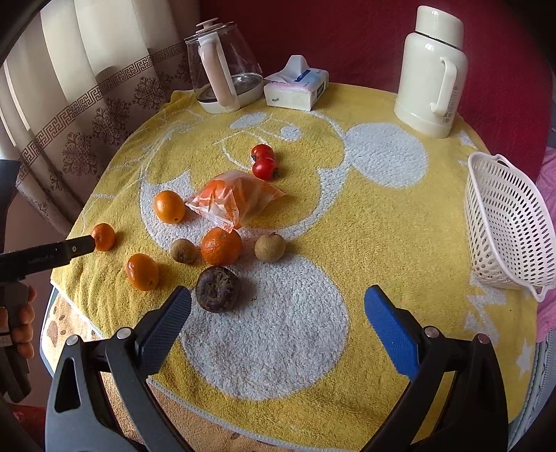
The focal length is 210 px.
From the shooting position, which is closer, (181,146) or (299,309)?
(299,309)

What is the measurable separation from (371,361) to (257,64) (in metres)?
0.519

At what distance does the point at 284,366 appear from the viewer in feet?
0.489

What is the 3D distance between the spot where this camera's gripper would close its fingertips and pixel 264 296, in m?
0.061

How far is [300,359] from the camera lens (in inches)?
5.94

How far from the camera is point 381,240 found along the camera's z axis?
0.197 meters

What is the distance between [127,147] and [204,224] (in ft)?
1.050

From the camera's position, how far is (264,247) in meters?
0.187

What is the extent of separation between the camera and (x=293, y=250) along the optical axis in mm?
206

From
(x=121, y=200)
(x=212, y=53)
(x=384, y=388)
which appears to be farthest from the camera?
(x=121, y=200)

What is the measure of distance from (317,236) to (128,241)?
24.4cm

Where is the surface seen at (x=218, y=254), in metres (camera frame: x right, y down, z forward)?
(-0.049, 0.023, 0.180)

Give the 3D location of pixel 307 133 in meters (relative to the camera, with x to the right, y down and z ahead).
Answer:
(0.048, -0.140, 0.295)

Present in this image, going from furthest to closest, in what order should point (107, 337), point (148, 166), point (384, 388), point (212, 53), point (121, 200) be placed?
point (148, 166), point (121, 200), point (212, 53), point (107, 337), point (384, 388)

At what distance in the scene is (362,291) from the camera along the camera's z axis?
0.174 metres

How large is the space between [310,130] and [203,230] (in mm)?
214

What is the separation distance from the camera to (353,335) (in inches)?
6.10

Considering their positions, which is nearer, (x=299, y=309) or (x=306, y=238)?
(x=299, y=309)

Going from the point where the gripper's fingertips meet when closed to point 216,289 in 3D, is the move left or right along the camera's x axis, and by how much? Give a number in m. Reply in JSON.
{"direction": "left", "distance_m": 0.051}

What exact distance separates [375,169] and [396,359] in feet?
0.779

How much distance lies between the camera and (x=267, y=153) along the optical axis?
0.861 feet

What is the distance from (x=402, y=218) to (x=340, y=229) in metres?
0.075

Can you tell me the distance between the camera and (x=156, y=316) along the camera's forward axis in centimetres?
8.0

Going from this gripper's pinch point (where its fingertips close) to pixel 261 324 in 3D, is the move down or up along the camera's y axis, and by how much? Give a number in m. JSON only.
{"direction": "down", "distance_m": 0.047}

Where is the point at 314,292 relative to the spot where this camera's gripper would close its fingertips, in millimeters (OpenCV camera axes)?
(33, 21, 52)

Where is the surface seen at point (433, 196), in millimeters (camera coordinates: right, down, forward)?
(201, -40, 215)
